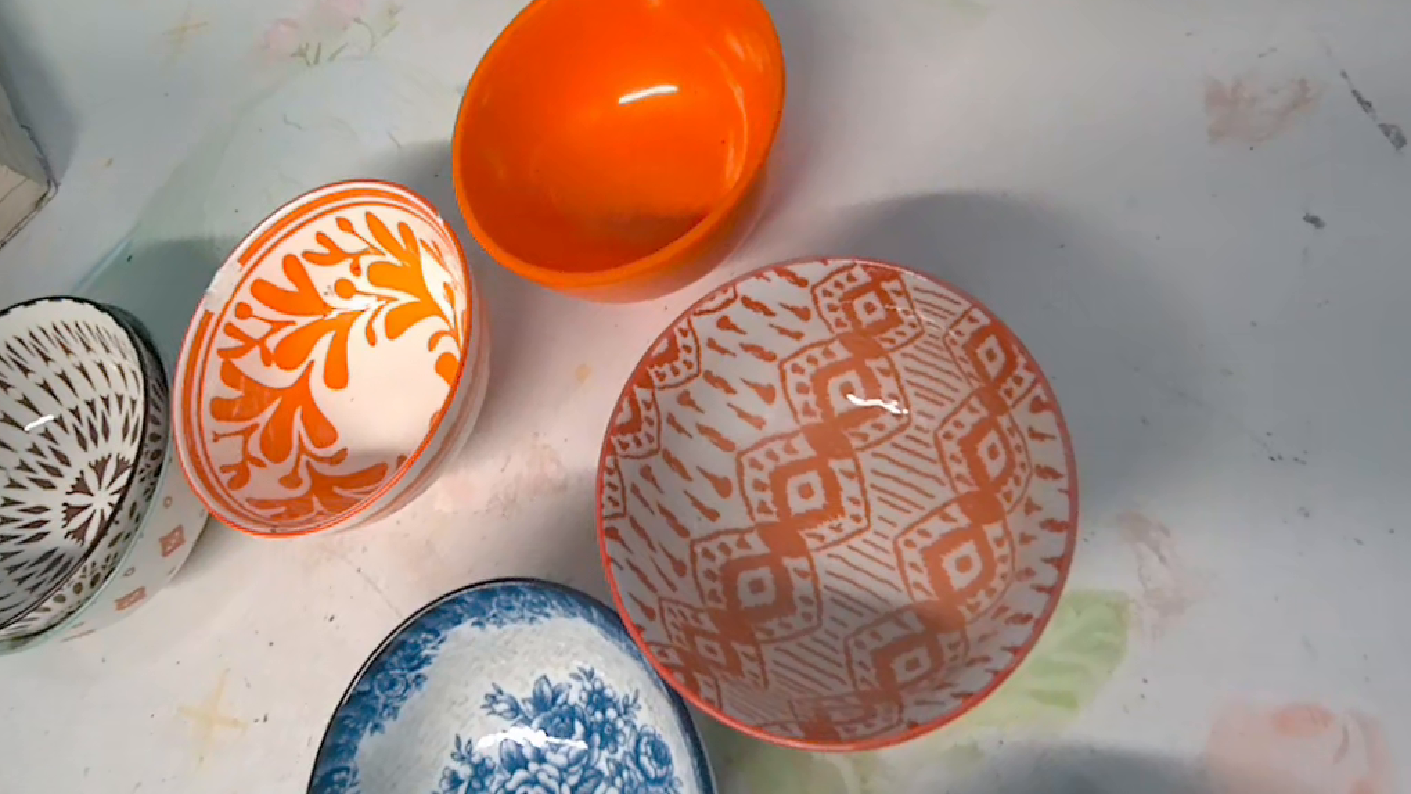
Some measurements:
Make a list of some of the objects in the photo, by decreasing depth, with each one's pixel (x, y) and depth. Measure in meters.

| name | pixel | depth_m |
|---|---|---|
| orange leaf-patterned bowl | [335, 359] | 0.346 |
| red patterned bowl | [838, 496] | 0.277 |

